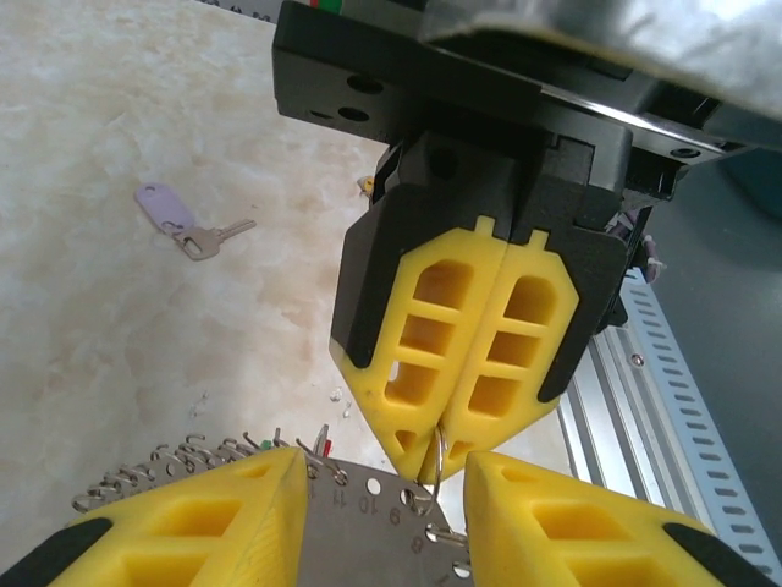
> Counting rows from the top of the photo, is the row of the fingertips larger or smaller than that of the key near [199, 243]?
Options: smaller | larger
larger
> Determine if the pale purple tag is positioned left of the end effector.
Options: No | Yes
Yes
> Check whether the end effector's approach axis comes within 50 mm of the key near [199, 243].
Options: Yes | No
No
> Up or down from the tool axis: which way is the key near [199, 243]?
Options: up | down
down
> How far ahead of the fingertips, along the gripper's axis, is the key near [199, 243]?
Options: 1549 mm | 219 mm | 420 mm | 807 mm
219 mm
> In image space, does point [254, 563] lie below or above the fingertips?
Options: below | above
below
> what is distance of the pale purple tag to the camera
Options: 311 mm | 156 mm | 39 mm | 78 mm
311 mm
